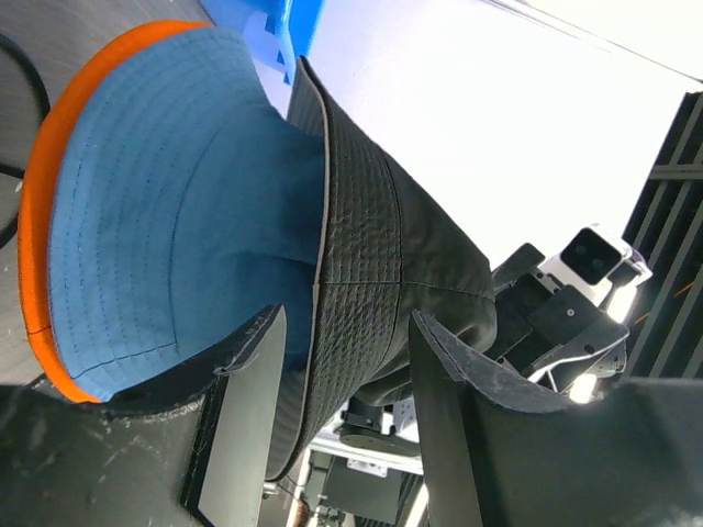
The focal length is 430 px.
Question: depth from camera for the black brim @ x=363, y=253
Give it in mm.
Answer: about 178 millimeters

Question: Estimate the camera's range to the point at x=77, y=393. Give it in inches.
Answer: about 8.3 inches

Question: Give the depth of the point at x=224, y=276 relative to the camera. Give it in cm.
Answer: about 20.8 centimeters

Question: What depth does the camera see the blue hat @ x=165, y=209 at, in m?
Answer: about 0.199 meters

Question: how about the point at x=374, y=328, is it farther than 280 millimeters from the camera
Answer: no

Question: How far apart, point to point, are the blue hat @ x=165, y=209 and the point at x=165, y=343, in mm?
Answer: about 69 millimeters

